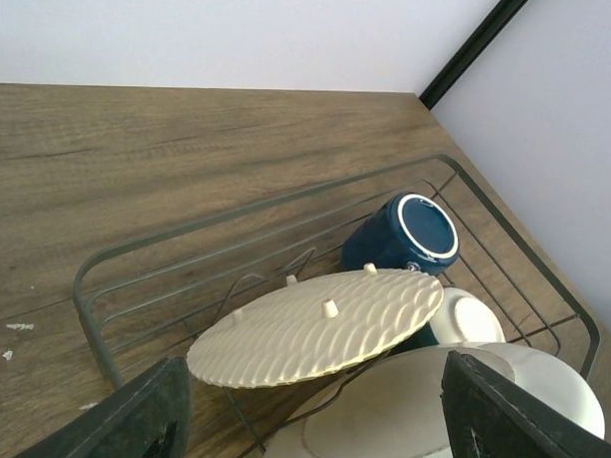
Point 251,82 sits 54 cm from the camera.
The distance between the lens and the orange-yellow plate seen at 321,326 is 21 cm.
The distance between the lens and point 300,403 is 32 cm.
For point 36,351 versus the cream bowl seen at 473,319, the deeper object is the cream bowl seen at 473,319.
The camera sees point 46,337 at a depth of 27 cm.
